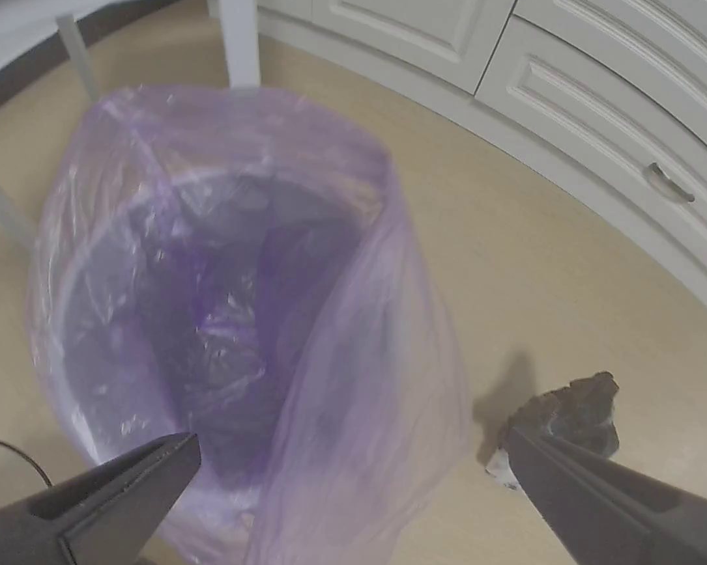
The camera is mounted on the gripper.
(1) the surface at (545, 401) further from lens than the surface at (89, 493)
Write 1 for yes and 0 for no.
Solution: 1
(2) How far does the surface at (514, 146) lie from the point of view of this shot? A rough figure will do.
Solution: approximately 0.62 meters
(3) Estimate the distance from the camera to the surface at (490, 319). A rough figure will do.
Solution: approximately 0.48 meters
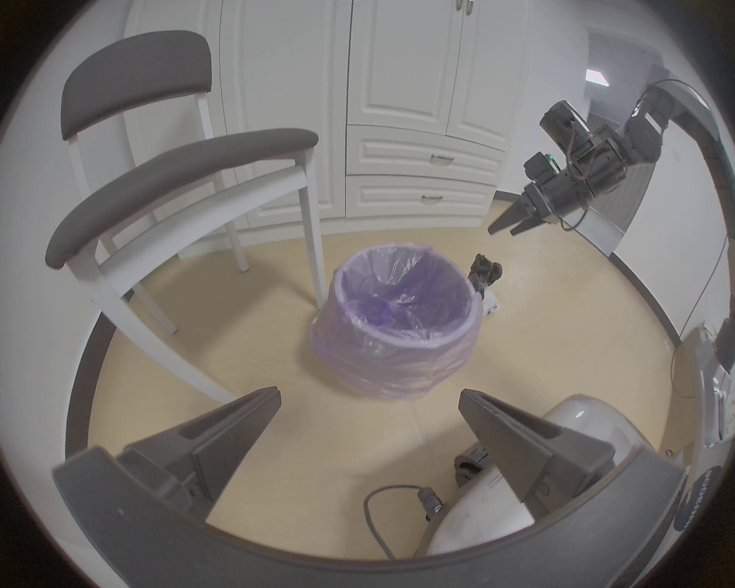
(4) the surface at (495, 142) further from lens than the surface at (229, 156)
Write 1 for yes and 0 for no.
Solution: 1
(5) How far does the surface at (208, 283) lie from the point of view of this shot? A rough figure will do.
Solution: approximately 0.61 meters
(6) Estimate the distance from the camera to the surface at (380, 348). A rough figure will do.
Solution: approximately 0.24 meters
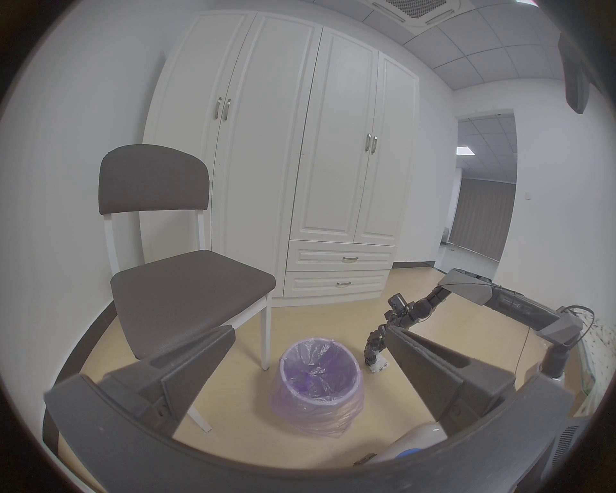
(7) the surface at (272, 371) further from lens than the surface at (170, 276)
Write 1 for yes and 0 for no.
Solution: 1
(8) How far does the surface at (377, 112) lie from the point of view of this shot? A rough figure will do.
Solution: approximately 0.77 meters
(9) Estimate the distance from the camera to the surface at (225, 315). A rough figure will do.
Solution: approximately 0.30 meters
